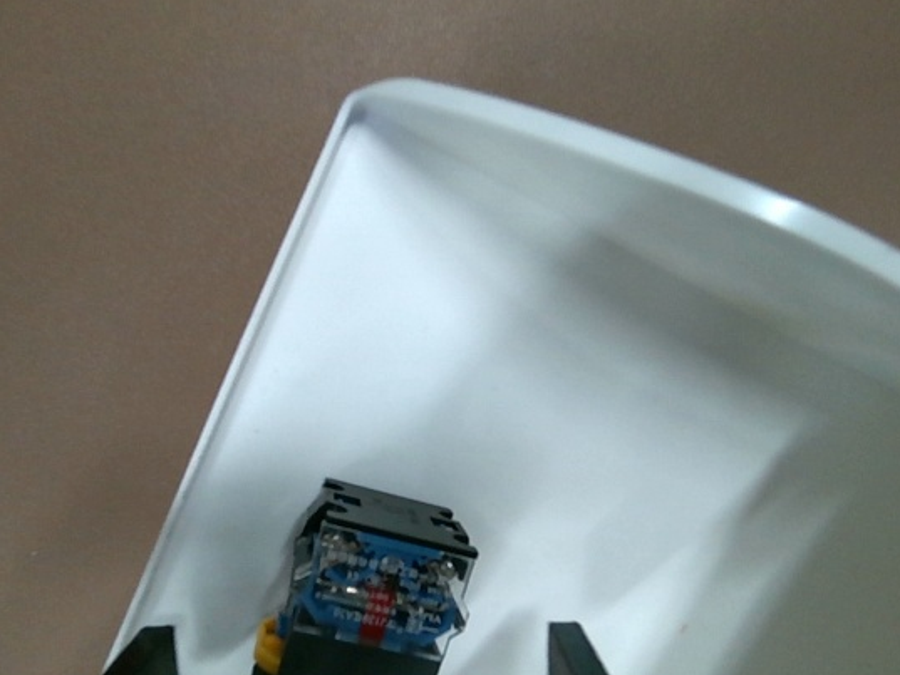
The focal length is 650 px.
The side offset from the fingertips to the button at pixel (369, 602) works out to 0.4 cm right.
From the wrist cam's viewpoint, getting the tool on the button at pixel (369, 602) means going up.
